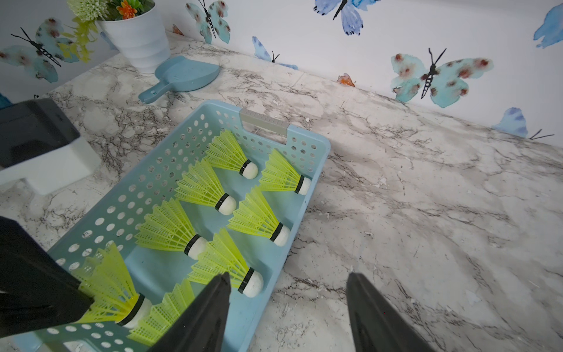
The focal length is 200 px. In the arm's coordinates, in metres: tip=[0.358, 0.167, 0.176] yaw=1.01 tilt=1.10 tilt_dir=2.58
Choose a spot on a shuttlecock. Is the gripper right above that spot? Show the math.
Shuttlecock: pixel (200, 189)
Going straight down, the gripper lands at: (285, 312)
Error right in the image ≈ -0.119 m
Error up in the image ≈ 0.131 m
Image right, in the arm's axes = (cos(yaw), sin(yaw)) = (cos(1.01), sin(1.01)) = (0.532, 0.847)
Image up, in the arm's axes = (-sin(yaw), cos(yaw)) = (-0.847, 0.532)
Move = error right × image right + error up × image up = -0.119 × (0.532, 0.847) + 0.131 × (-0.847, 0.532) = (-0.174, -0.031) m
Target = tip + move = (0.358, 0.167) + (-0.174, -0.031) = (0.184, 0.136) m
Length of the move = √((-0.174)² + (-0.031)²) = 0.177 m
Lined up (within 0.02 m)? 0.177 ≥ 0.02, so no
